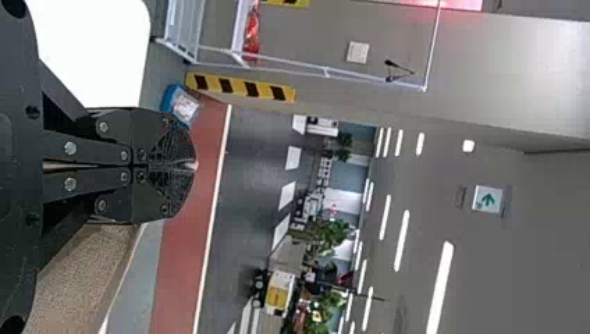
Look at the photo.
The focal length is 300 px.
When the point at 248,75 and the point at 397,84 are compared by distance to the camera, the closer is the point at 397,84.
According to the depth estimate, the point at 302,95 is 200 cm from the camera.
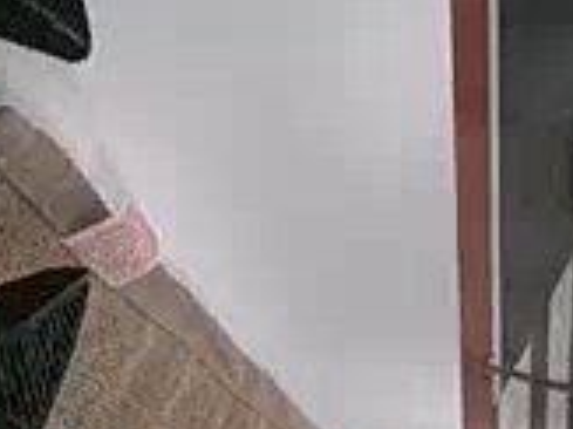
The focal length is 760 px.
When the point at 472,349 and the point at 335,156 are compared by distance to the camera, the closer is the point at 335,156.
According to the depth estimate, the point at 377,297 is 41 cm from the camera.
